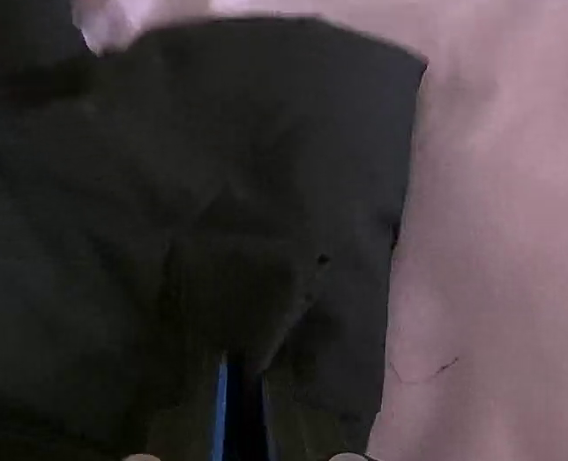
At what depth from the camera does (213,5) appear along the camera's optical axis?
268mm

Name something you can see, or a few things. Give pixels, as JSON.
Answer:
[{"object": "sleeve cuff", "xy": [250, 287]}]

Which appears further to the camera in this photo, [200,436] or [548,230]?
[548,230]

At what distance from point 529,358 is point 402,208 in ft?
0.193

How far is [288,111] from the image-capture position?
0.521 feet

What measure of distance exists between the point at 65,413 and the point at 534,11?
0.211m

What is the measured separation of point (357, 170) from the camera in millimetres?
152

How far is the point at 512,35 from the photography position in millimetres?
180

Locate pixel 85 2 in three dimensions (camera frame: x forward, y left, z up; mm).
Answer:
(284, 116, 135)

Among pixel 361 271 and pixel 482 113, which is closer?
pixel 361 271

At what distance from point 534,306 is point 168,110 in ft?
0.404

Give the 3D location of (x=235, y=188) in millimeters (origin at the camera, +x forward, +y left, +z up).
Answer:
(145, 13, 11)

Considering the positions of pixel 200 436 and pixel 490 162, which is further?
pixel 490 162

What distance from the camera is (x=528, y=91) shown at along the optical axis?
163mm

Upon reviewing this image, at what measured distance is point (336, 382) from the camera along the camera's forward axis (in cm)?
12.4

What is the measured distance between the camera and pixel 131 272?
0.134m

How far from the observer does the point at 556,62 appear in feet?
0.538

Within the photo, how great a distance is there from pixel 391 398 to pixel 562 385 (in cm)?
4.6
